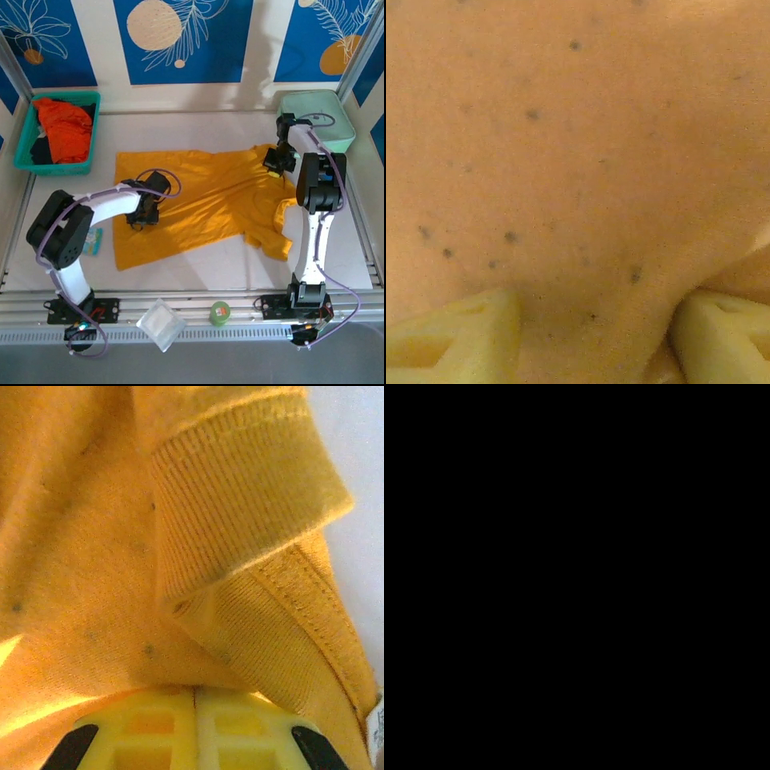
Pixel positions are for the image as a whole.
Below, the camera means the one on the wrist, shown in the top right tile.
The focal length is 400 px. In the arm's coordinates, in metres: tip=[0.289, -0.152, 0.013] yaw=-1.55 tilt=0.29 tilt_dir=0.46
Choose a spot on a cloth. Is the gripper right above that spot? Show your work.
Cloth: pixel (575, 117)
Spot straight below the gripper: (601, 307)
Offset right in the image ≈ -0.004 m
Offset up in the image ≈ 0.044 m
Image right, in the arm's axes = (cos(yaw), sin(yaw)) = (cos(-1.55), sin(-1.55)) = (0.021, -1.000)
Image up, in the arm's axes = (-sin(yaw), cos(yaw)) = (1.000, 0.021)
Move = offset right * image right + offset up * image up = -0.004 * (0.021, -1.000) + 0.044 * (1.000, 0.021) = (0.044, 0.005) m
Target = tip + move = (0.289, -0.152) + (0.044, 0.005) = (0.333, -0.147) m
Length of the move = sqrt(0.044^2 + 0.005^2) = 0.044 m
Lined up (within 0.02 m)? 0.044 >= 0.02, so no
